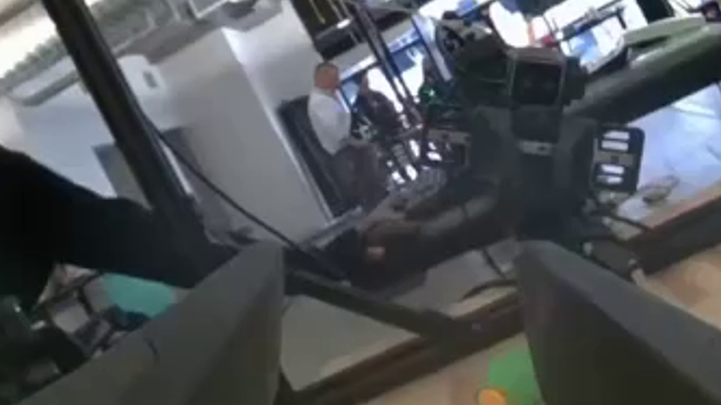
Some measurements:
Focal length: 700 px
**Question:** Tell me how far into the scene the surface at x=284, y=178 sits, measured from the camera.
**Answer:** approximately 515.7 cm

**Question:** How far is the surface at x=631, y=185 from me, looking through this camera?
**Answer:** approximately 59.6 cm

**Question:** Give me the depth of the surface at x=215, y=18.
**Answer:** approximately 509.0 cm

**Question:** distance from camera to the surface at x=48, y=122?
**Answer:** approximately 521.7 cm

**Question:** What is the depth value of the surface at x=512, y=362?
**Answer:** approximately 62.1 cm

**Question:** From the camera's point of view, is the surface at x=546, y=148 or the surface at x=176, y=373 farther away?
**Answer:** the surface at x=546, y=148

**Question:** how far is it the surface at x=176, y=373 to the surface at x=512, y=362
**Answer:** approximately 58.7 cm

